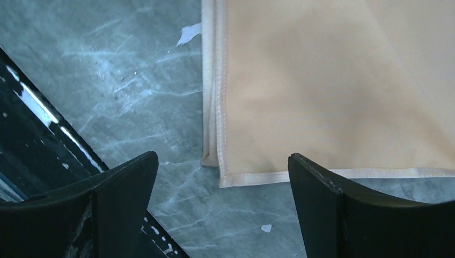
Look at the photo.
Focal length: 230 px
(1) How far apart are the fingertips and the cloth located at 329,71, in metres? Round it.
Solution: 0.11 m
